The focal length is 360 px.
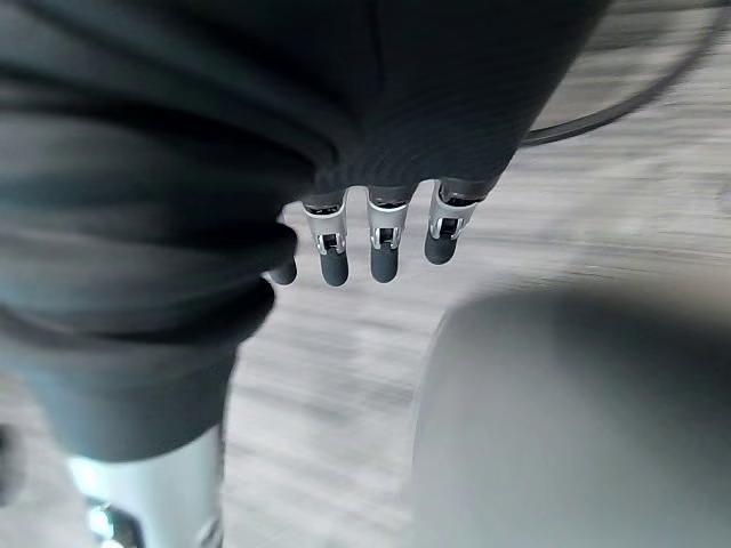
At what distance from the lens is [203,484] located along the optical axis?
0.293ft

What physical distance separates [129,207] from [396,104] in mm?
52

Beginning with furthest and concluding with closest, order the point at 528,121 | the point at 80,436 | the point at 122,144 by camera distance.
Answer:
1. the point at 528,121
2. the point at 80,436
3. the point at 122,144

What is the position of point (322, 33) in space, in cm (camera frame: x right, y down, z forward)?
(-0.3, -3.3, 4.6)

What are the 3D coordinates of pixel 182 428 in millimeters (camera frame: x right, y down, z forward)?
(-30, 24, 64)

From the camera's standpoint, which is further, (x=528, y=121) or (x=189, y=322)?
(x=528, y=121)

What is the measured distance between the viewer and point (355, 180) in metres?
0.098

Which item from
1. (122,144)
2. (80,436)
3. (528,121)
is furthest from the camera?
(528,121)

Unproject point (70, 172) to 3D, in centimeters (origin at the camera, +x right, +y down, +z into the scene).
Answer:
(-3.1, -1.3, 4.0)

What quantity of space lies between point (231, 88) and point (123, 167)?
1.7cm

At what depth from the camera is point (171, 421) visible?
0.062m

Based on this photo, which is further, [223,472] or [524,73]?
[223,472]

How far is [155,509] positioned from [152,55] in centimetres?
9.8

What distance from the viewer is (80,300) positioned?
0.048 meters

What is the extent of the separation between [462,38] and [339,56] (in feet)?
0.066

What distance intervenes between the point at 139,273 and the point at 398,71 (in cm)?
5.1

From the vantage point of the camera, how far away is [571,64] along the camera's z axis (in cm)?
6.9

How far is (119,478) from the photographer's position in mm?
70

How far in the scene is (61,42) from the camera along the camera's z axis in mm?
36

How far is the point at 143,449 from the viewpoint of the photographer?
63mm

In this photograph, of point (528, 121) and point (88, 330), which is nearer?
point (88, 330)

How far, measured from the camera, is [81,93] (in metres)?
0.039
